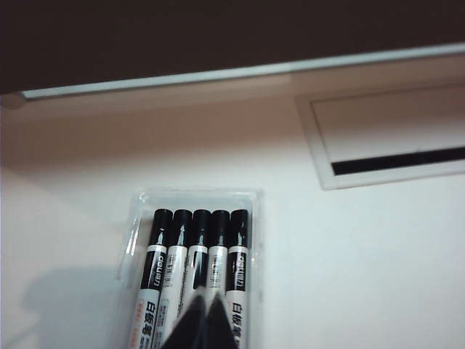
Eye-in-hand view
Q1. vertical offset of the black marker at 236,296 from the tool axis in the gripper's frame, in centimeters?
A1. 10.4 centimeters down

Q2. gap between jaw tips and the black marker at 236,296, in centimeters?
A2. 14.1 centimeters

